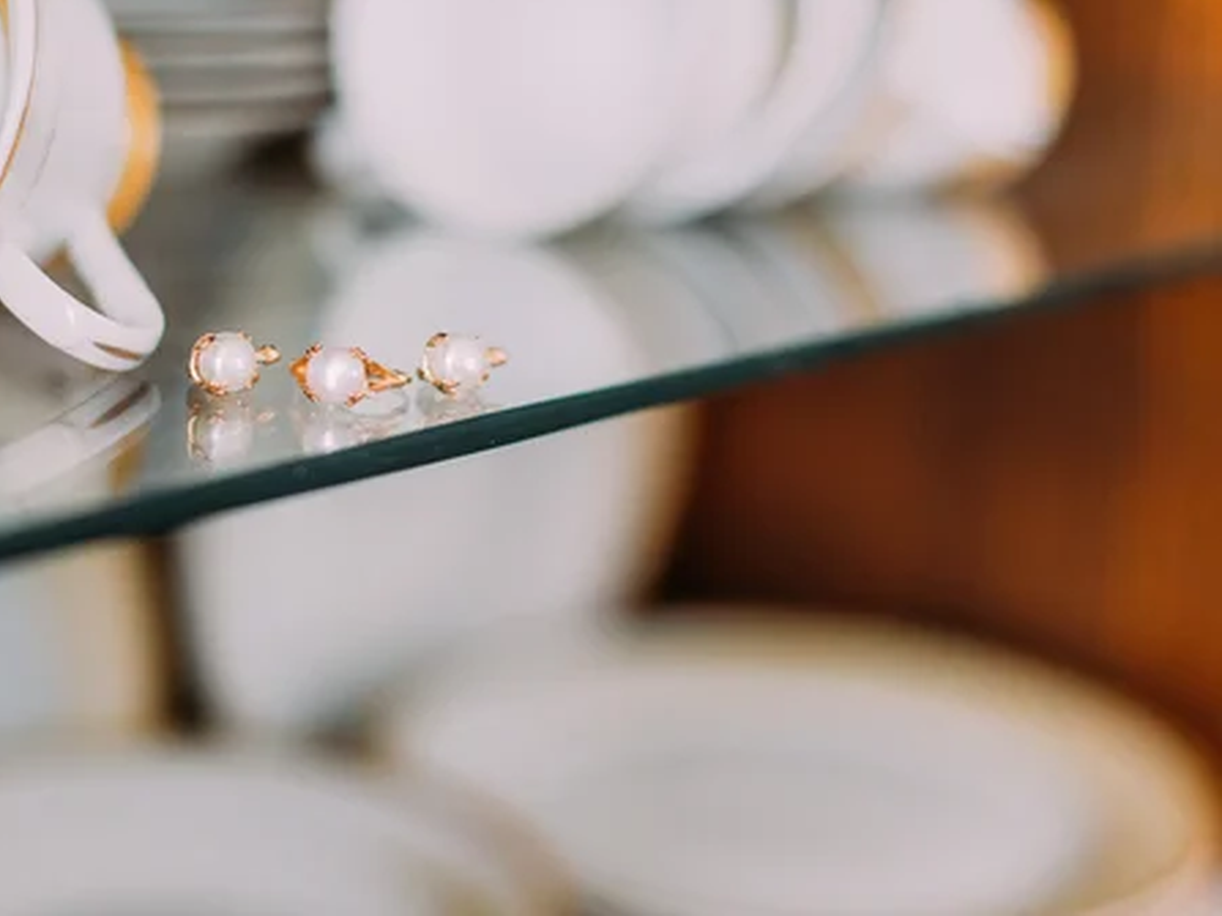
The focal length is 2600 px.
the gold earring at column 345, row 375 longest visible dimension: 1.9 cm
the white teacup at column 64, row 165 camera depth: 45.0 cm
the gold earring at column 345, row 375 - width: 0.9 cm
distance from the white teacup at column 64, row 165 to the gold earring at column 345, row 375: 6.8 cm
